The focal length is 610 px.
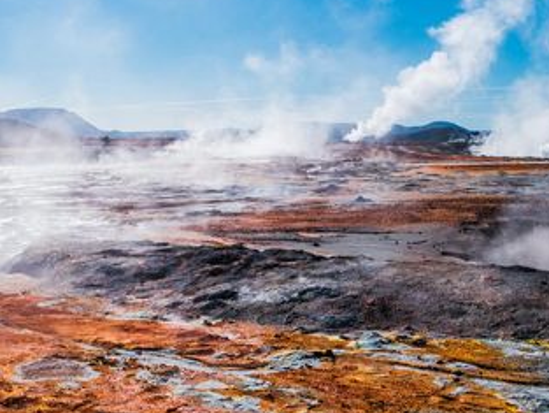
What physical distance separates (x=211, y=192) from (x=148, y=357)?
2080 cm

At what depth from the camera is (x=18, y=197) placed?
2399 centimetres

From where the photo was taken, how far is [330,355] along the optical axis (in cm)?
620

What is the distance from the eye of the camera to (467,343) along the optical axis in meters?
6.91

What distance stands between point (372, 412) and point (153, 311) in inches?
159

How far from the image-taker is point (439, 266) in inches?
370

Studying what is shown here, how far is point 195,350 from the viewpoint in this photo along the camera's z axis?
20.5ft

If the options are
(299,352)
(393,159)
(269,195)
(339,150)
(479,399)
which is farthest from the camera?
(339,150)

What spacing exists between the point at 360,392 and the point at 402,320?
8.82ft

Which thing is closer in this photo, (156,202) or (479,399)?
(479,399)

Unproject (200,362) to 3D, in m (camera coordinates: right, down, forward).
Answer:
(-0.71, 1.47, 5.82)

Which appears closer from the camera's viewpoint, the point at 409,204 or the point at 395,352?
the point at 395,352

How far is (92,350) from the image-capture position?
5959 mm

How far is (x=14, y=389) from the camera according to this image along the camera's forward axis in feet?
15.3

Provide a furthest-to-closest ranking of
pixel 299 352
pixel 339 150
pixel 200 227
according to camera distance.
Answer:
pixel 339 150 → pixel 200 227 → pixel 299 352

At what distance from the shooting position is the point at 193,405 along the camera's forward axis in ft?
15.2

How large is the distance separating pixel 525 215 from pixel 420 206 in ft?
11.5

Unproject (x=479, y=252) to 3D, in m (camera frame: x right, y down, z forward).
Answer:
(4.08, 0.90, 13.30)

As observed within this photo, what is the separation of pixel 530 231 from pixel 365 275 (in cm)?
761

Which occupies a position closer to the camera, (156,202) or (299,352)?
(299,352)

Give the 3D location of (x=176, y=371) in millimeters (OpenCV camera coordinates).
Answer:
(-877, 1457, 5431)

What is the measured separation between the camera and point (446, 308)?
26.1 ft

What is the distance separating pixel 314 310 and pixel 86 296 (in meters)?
3.38
